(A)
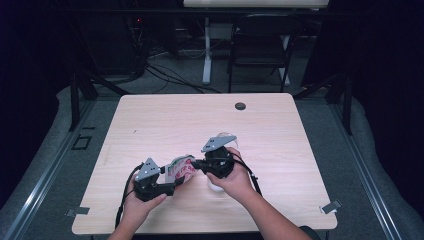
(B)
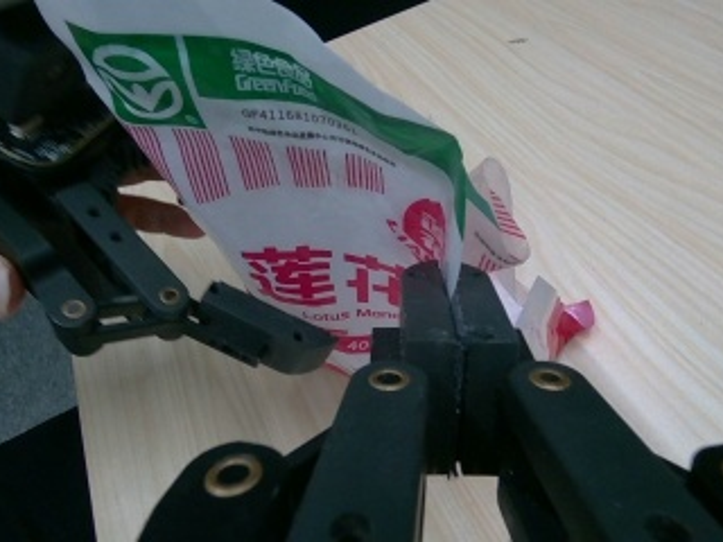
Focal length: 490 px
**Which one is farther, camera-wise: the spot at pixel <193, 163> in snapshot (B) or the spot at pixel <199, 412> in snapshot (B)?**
When the spot at pixel <193, 163> in snapshot (B) and the spot at pixel <199, 412> in snapshot (B) are compared by camera distance, the farther is the spot at pixel <199, 412> in snapshot (B).

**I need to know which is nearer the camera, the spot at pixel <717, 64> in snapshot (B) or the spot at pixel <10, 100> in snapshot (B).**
The nearer to the camera, of the spot at pixel <717, 64> in snapshot (B) and the spot at pixel <10, 100> in snapshot (B), is the spot at pixel <10, 100> in snapshot (B).

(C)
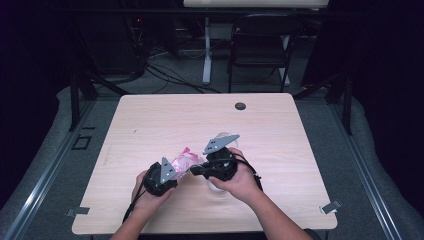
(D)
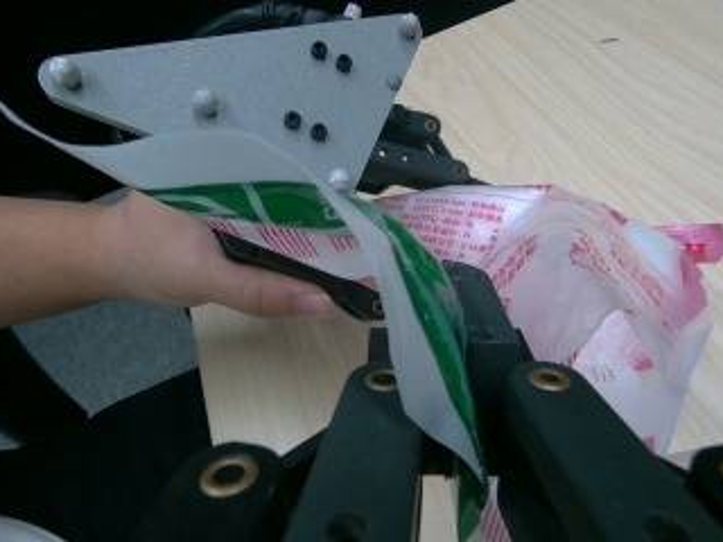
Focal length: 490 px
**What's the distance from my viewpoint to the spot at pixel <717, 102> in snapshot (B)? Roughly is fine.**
The distance from the camera to the spot at pixel <717, 102> in snapshot (B) comes out to 31 centimeters.

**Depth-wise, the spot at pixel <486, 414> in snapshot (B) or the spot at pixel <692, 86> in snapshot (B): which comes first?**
Weighing the spot at pixel <486, 414> in snapshot (B) against the spot at pixel <692, 86> in snapshot (B) for camera distance, the nearer is the spot at pixel <486, 414> in snapshot (B).

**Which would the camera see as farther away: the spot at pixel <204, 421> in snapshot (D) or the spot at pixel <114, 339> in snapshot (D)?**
Of the spot at pixel <204, 421> in snapshot (D) and the spot at pixel <114, 339> in snapshot (D), the more distant from the viewpoint is the spot at pixel <114, 339> in snapshot (D).

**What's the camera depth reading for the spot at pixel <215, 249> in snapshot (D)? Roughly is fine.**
Relative to the camera, the spot at pixel <215, 249> in snapshot (D) sits at a depth of 20 centimeters.

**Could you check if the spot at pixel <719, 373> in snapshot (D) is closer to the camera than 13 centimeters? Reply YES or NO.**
NO

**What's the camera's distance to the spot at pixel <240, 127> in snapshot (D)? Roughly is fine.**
The distance from the camera to the spot at pixel <240, 127> in snapshot (D) comes out to 11 centimeters.

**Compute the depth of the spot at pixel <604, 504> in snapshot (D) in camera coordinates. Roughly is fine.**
As far as I can tell, the spot at pixel <604, 504> in snapshot (D) is 5 centimeters from the camera.

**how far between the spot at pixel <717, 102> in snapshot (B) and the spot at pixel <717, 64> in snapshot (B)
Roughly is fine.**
The distance of the spot at pixel <717, 102> in snapshot (B) from the spot at pixel <717, 64> in snapshot (B) is about 5 centimeters.

